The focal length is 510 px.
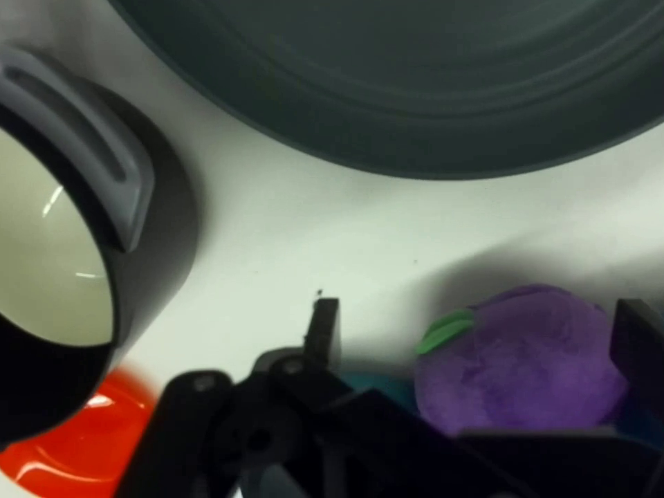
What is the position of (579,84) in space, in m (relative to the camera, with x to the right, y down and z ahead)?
(0.084, -0.056, 0.166)

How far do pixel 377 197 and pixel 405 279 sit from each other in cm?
3.9

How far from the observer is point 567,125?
0.162 metres

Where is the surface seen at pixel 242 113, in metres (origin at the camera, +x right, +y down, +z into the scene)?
(-0.029, -0.045, 0.170)

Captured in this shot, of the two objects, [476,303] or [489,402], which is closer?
[489,402]

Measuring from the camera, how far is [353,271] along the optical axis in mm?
223

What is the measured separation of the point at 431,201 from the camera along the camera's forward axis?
205 mm

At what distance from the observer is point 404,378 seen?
9.49 inches

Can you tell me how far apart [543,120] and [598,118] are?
0.017 meters

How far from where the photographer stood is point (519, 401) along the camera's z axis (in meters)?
0.169

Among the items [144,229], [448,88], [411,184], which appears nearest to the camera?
[144,229]

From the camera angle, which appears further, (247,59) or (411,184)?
(411,184)

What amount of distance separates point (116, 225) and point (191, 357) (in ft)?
0.415

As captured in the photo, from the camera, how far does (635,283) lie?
0.684 feet

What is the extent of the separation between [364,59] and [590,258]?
12.4 centimetres

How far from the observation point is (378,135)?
0.582 feet

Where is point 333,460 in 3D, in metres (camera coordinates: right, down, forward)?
(0.000, 0.040, 0.096)

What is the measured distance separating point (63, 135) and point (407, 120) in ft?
0.350

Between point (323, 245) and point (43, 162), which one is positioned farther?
point (323, 245)

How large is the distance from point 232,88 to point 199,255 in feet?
0.271

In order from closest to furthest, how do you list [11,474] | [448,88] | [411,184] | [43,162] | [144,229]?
[43,162] → [144,229] → [448,88] → [411,184] → [11,474]

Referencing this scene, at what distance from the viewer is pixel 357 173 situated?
0.671ft

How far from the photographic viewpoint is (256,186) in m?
0.212
